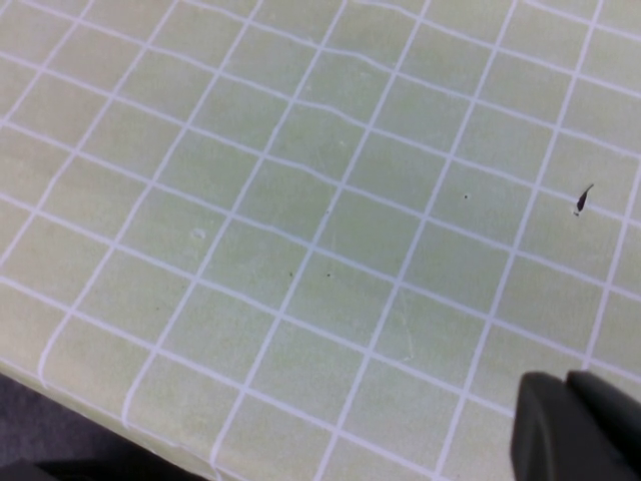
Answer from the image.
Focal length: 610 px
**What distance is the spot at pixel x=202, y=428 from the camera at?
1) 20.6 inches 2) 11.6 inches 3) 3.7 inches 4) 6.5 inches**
2

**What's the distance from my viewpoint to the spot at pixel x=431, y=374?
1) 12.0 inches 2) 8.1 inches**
1

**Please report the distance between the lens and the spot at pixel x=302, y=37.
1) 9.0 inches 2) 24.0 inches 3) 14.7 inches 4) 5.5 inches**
3

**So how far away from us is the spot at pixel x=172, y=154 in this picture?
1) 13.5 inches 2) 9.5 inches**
1

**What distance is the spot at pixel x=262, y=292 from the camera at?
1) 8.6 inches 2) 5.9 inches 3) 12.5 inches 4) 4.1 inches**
3

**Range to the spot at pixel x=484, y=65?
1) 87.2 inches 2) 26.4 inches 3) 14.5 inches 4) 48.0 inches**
3

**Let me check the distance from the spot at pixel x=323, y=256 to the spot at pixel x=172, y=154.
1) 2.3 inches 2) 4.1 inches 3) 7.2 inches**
2

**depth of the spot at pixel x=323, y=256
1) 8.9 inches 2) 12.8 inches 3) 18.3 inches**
2

